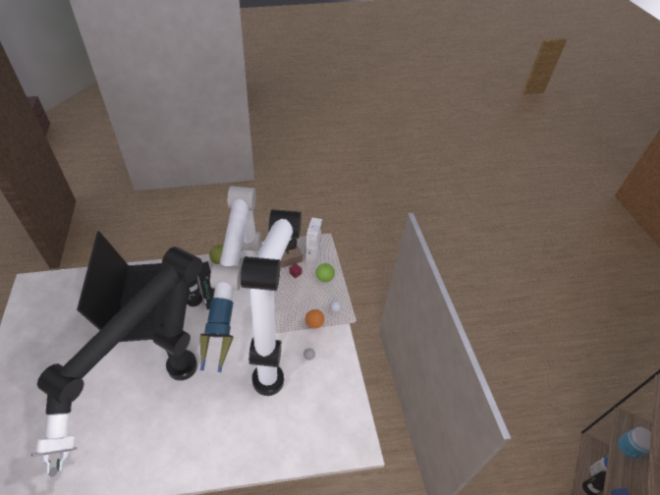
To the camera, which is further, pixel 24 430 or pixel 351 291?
pixel 351 291

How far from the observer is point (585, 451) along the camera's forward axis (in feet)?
7.18

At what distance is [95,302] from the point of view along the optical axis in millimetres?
1481

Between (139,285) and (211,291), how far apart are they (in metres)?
0.28

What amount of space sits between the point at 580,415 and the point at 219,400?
1.78 m

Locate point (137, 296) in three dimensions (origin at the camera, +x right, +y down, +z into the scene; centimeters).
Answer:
(-50.9, 13.0, 120.3)

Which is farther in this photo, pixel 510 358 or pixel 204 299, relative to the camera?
pixel 510 358

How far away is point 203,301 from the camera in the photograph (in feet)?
5.52

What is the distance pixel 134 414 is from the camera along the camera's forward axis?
1390 mm

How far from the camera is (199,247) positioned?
2.86 meters

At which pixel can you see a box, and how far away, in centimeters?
[313, 240], 172.7 centimeters

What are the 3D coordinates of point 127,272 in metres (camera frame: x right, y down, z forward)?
(-0.775, 0.097, 1.731)

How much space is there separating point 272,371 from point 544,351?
1718 millimetres

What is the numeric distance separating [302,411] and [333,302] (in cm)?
39.5

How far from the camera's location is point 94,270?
4.975 feet

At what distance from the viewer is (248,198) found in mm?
1453

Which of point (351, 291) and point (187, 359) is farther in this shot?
point (351, 291)

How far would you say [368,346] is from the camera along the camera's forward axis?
2478mm
